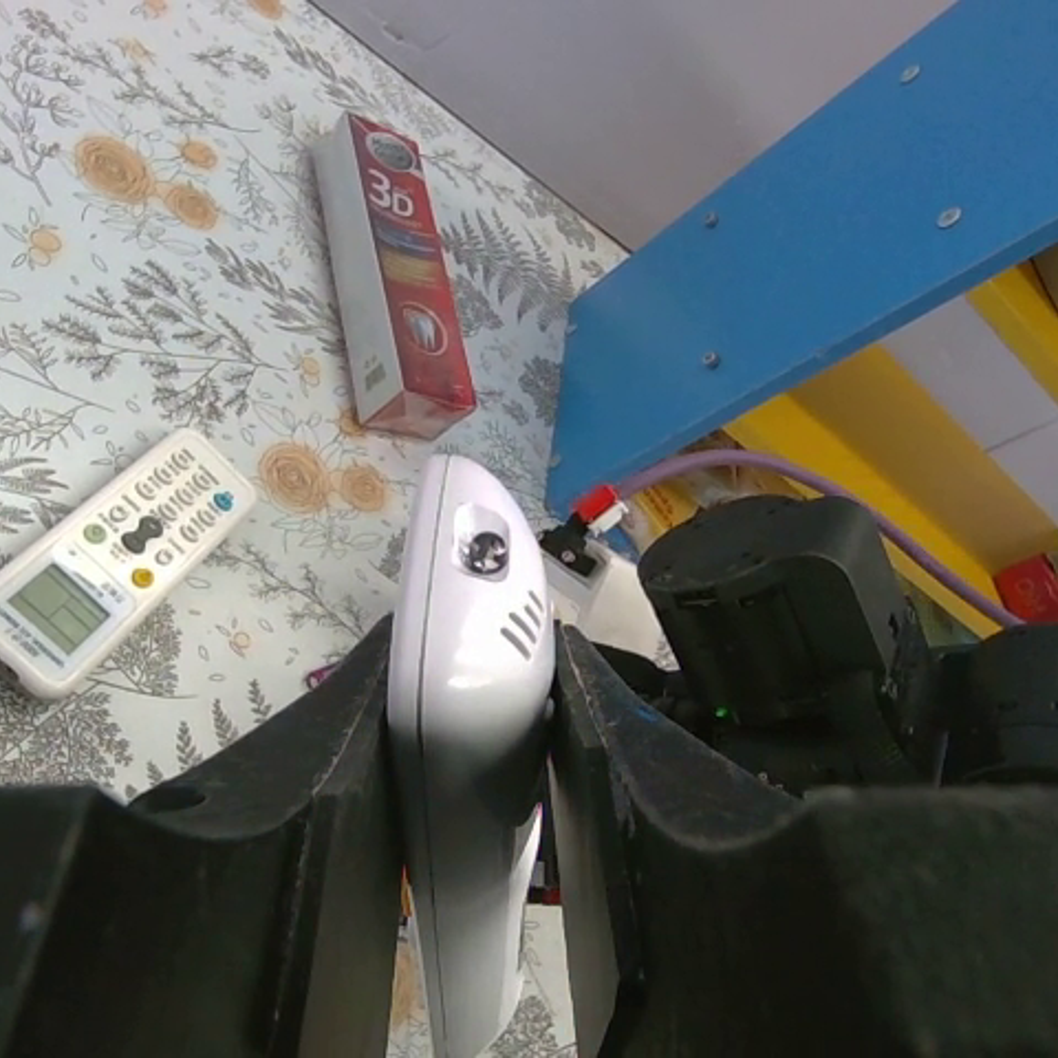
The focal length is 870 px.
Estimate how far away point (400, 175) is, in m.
0.526
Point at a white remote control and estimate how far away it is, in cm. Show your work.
Position in the image: (58, 607)
Edge pixels: (67, 520), (153, 606)
Apparent span = √((153 - 67)² + (606 - 520)²) = 122 px
Real span ≈ 4.6 cm
Depth = focal length × real span / apparent span = 870 × 4.6 / 122 = 32.8 cm
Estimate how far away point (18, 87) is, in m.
0.418
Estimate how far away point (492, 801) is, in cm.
11.2
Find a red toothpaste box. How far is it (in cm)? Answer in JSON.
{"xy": [411, 380], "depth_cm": 45.4}
